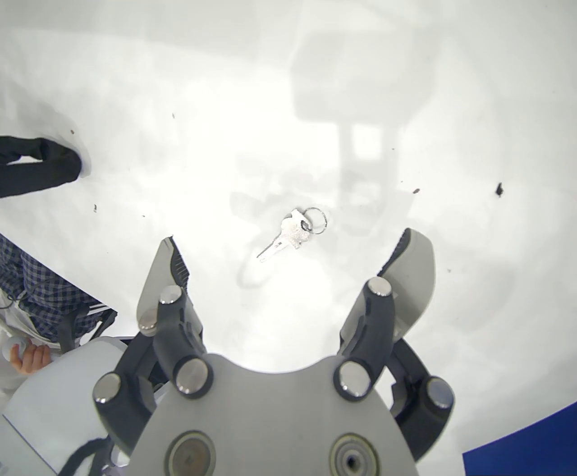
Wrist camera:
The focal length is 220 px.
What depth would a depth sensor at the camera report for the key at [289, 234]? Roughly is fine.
Maybe 7 inches.

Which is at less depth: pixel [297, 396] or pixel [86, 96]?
Closer: pixel [297, 396]

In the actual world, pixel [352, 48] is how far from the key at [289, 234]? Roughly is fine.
Estimated: 5 inches.

